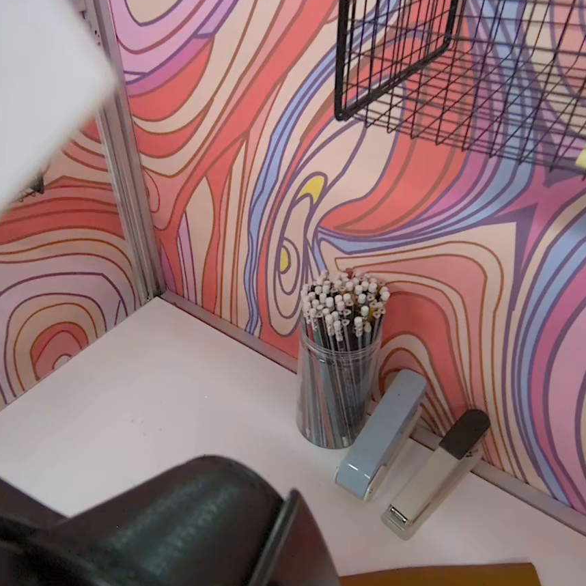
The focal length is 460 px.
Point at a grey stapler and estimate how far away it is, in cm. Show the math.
Position in the image: (390, 425)
Edges: (349, 491), (420, 375)
Size in the image = sqrt((420 - 349)**2 + (491 - 375)**2) = 136 px
Actual size ~ 15.1 cm
Depth = focal length * actual size / size in the image = 460 * 15.1 / 136 = 51.1 cm
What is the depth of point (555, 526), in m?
0.475
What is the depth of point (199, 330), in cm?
71.2
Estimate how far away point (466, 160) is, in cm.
40.3
